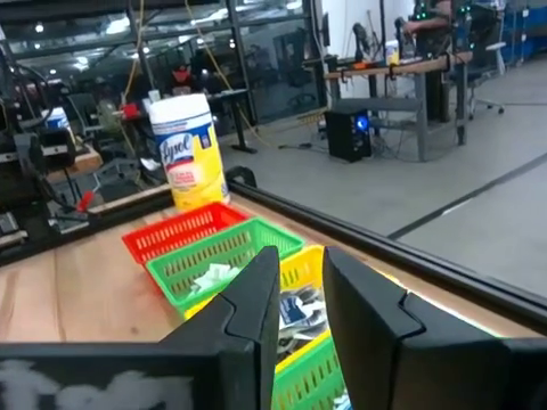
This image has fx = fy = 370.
camera range to the point at (440, 155): 345 centimeters
distance from the point at (543, 95) to the point at (312, 126): 277 centimeters
which farther the point at (312, 126) or the point at (141, 280): the point at (312, 126)
